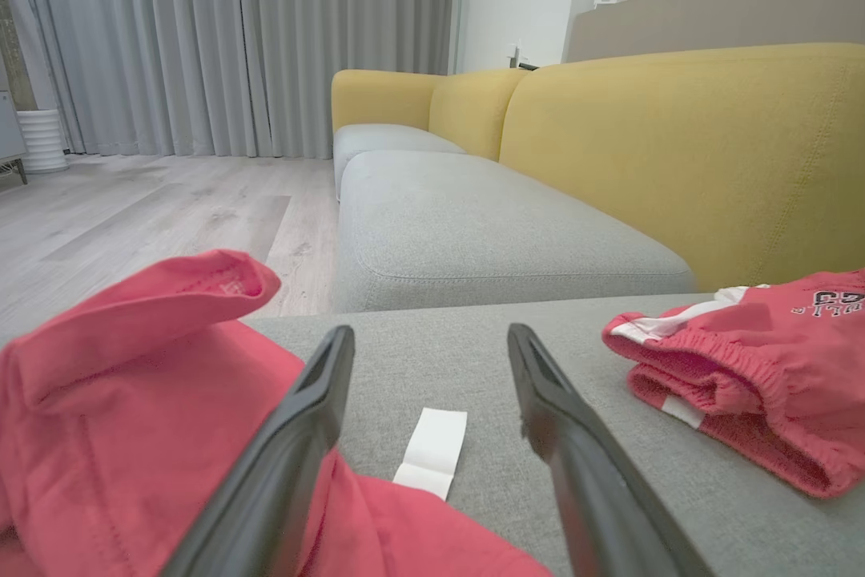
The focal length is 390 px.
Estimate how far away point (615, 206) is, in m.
0.884
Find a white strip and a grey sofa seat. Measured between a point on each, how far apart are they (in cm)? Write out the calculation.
White strip: at (432, 452), depth ≈ 18.8 cm
Grey sofa seat: at (717, 530), depth ≈ 16.4 cm
Difference in the image plane ≈ 12.5 cm
Depth difference = 18.8 − 16.4 = 2.4 cm
Total distance = √(difference in the image plane² + depth difference²) = √(12.5² + 2.4²) = 12.7 cm
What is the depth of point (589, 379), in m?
0.254
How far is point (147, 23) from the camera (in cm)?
263.3
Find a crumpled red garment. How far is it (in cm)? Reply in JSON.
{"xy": [100, 416], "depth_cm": 11.6}
